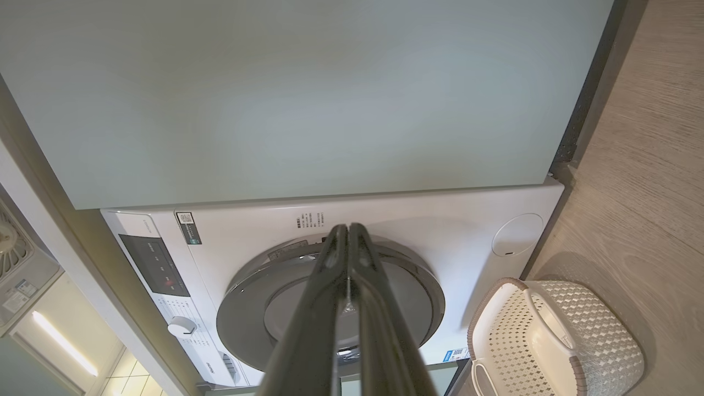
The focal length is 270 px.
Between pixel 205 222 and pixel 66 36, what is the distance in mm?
276

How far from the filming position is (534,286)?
446 millimetres

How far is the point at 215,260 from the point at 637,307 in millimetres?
684

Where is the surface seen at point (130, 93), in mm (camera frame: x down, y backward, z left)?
(-123, -317, 265)

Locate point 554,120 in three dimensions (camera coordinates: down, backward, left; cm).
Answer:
(-11.6, -40.9, -31.7)

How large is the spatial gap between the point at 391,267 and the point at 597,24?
464mm

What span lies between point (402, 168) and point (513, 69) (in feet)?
0.659

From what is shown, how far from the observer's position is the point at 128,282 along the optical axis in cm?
49.6

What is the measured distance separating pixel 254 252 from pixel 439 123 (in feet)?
1.206

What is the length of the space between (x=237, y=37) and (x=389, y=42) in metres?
0.179

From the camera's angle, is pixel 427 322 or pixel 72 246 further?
pixel 427 322

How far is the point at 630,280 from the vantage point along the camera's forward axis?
397 mm

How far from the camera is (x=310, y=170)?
403 millimetres

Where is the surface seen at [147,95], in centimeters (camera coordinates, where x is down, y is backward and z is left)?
(-12.2, -32.1, 24.7)

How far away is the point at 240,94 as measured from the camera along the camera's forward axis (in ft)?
1.107

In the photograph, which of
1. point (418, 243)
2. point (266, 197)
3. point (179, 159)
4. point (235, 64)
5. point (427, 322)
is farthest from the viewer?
point (427, 322)

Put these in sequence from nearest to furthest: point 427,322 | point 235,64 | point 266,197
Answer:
point 235,64, point 266,197, point 427,322

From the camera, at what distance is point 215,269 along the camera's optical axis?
1.579 ft

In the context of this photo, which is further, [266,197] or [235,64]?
[266,197]

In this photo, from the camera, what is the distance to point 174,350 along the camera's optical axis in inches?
24.73

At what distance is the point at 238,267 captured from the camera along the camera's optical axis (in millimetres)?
485

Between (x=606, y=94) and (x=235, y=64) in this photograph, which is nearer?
(x=235, y=64)

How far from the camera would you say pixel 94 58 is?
292 millimetres
